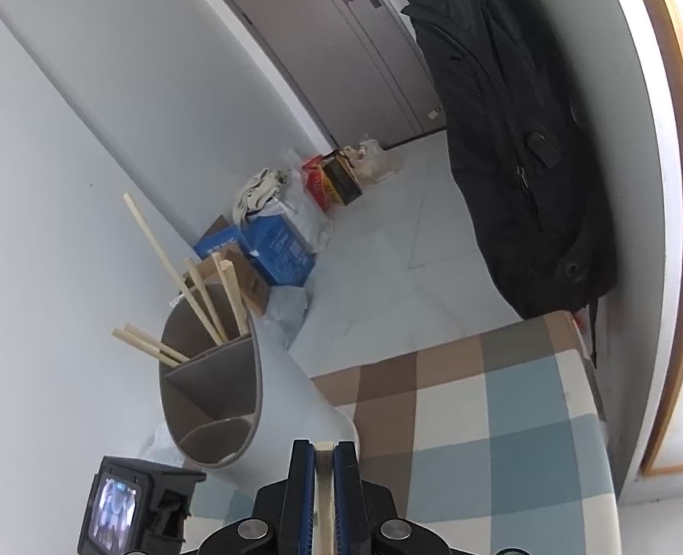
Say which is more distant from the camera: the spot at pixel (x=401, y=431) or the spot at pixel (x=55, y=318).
the spot at pixel (x=55, y=318)
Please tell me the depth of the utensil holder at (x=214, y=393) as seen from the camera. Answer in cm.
28.8 cm
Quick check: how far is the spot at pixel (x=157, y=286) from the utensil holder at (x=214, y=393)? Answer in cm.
111.2 cm
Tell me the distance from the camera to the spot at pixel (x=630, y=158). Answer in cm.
21.2 cm
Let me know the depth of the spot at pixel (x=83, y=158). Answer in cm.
109.7 cm
